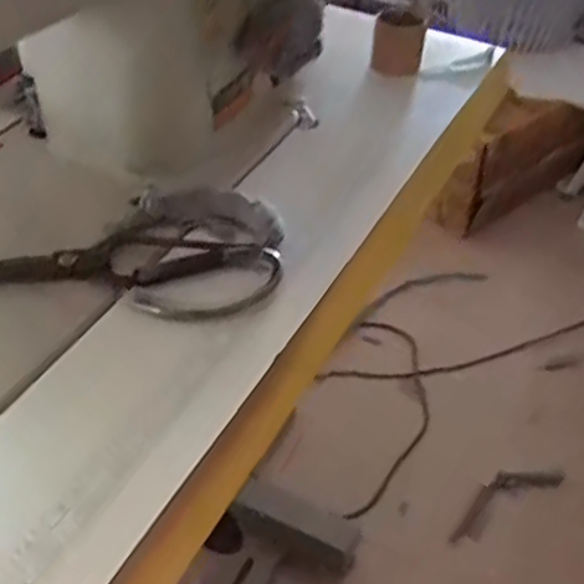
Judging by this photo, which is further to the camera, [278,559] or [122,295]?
[278,559]

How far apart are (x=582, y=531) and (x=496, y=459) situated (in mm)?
172

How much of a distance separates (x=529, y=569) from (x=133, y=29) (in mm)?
1013

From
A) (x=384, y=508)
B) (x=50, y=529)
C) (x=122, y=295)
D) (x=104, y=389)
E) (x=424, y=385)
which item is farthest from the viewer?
(x=424, y=385)

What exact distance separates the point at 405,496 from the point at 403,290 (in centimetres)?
44.4

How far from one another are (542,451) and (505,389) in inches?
4.57

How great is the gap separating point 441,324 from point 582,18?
77.6 centimetres

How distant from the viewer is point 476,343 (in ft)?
5.157

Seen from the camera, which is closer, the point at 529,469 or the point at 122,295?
the point at 122,295

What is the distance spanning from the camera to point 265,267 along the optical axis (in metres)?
0.447

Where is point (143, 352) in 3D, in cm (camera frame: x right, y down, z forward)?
(-7.8, 3.2, 39.7)

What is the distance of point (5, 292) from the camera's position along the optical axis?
0.433 meters

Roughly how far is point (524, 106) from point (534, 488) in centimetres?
83.9

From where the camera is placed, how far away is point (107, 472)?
34.8 cm

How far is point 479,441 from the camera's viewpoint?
1.202m

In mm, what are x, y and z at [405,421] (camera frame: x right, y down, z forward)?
(190, 217, 1260)

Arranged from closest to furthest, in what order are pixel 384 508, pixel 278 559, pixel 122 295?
pixel 122 295
pixel 278 559
pixel 384 508

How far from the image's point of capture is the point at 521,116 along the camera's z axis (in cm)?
165.2

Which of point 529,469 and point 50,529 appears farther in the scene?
point 529,469

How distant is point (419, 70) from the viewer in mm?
658

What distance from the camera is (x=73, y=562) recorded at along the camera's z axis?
1.490 ft

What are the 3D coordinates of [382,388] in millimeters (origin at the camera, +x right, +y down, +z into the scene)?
(151, 162, 1266)

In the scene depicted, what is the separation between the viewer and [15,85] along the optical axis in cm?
58.9
